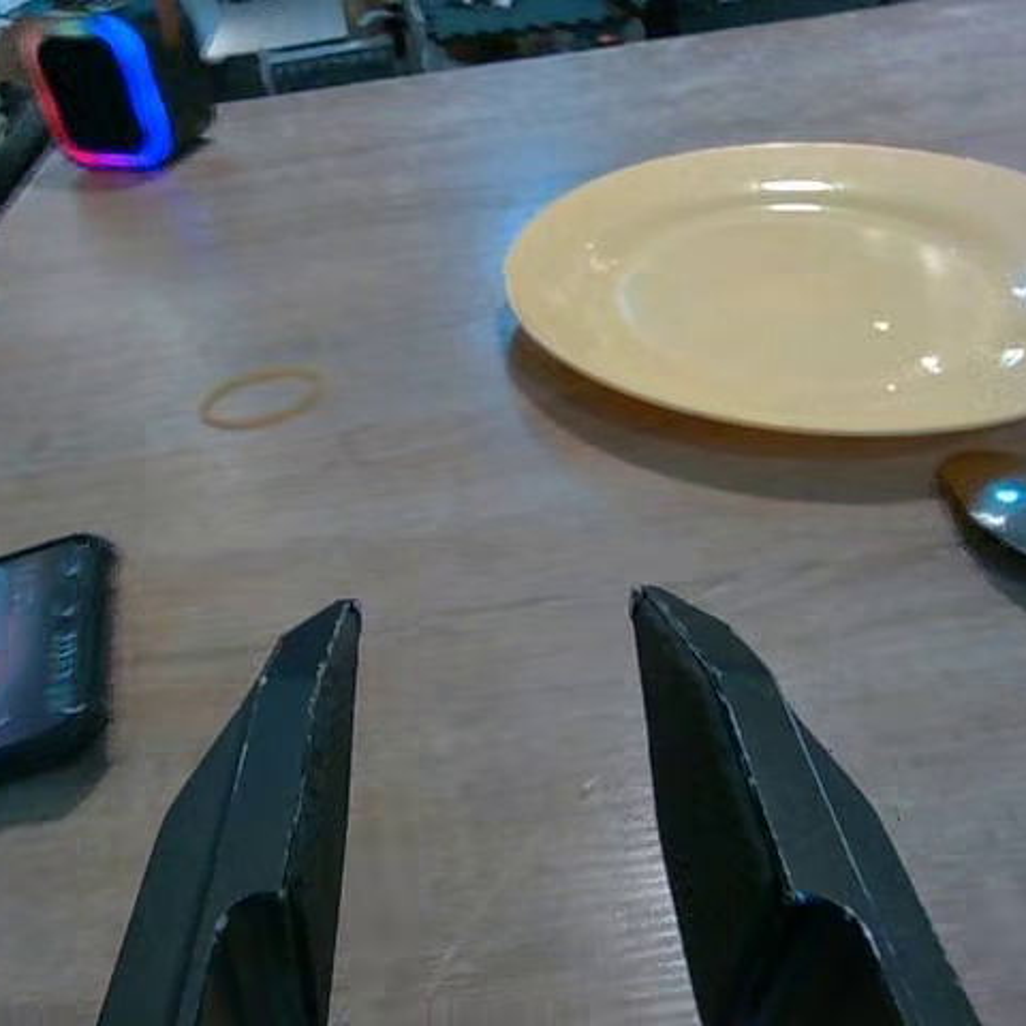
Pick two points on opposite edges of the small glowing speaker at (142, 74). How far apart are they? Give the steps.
Real span ≈ 9.9 cm
Edge pixels: (44, 111), (198, 54)
Span in the image = √((198 - 44)² + (111 - 54)²) = 164 px
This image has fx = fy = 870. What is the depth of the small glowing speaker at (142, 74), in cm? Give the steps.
Depth = focal length × real span / span in the image = 870 × 9.9 / 164 = 52.5 cm
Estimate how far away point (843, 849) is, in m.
0.067
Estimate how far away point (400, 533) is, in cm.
24.9
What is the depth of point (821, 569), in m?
0.215
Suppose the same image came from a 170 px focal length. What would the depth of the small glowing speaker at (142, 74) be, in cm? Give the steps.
Depth = focal length × real span / span in the image = 170 × 9.9 / 164 = 10.3 cm
